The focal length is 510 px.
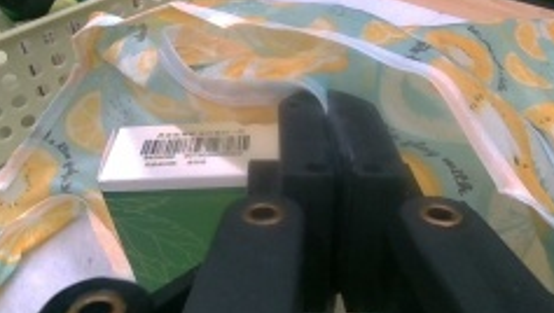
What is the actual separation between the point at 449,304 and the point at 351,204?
0.084ft

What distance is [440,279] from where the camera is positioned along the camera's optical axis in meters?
0.060

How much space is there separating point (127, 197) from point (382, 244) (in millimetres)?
68

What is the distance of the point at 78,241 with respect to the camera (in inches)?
10.42

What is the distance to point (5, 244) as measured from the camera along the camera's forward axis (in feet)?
0.852

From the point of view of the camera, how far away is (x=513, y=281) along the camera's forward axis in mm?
60

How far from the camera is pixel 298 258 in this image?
65 mm

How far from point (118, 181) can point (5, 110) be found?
21.5cm

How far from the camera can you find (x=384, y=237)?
0.265 feet

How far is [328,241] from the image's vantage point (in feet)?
0.274

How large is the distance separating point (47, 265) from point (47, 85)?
111mm

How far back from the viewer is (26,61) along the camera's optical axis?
28.7cm

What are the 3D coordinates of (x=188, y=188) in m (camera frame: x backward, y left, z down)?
(-0.121, 0.021, 0.007)

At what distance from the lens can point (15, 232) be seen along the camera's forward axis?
0.860 ft

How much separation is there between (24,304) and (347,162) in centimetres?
21.4

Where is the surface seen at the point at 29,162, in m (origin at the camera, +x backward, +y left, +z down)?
(-0.273, 0.133, 0.003)

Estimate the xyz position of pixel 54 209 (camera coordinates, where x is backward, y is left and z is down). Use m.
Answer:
(-0.271, 0.117, 0.027)
